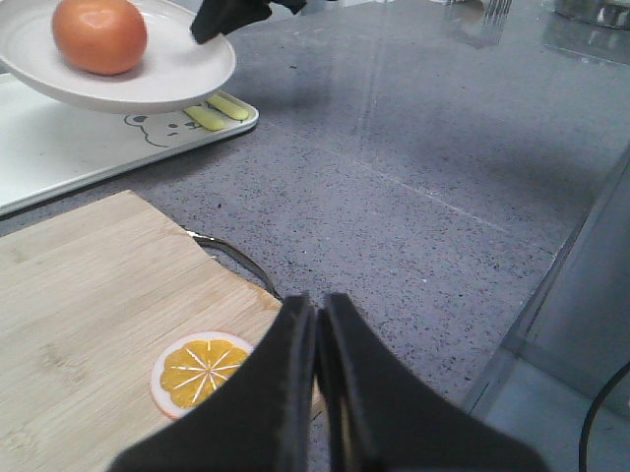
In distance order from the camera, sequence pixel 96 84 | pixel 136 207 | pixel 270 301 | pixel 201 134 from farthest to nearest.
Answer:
pixel 201 134
pixel 96 84
pixel 136 207
pixel 270 301

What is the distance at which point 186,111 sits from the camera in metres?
0.55

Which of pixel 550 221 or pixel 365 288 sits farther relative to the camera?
pixel 550 221

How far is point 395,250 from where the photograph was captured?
0.39 m

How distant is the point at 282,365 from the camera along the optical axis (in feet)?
0.28

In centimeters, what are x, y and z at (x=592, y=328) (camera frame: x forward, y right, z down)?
(116.6, 66.1, 27.5)

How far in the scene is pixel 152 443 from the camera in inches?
2.41

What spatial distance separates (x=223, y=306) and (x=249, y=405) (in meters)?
0.23

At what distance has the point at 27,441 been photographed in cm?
22.4

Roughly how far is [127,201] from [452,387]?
10.73 inches

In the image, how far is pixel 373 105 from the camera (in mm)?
634

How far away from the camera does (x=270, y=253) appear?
37.0 centimetres

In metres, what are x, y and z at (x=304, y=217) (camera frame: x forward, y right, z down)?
(0.412, -0.010, 0.003)

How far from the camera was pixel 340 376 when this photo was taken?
3.50 inches

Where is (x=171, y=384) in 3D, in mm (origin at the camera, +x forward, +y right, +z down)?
(248, -74, 87)

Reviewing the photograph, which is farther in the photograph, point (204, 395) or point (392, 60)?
point (392, 60)

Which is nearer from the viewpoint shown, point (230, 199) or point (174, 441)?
point (174, 441)

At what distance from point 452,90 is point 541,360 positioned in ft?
3.04

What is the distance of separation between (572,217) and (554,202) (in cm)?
2.6

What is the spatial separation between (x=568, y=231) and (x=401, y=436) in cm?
42.4

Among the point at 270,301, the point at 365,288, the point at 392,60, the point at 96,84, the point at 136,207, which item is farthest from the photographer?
the point at 392,60

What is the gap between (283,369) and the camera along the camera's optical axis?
8.3cm

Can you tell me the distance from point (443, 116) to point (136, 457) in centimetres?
61.4
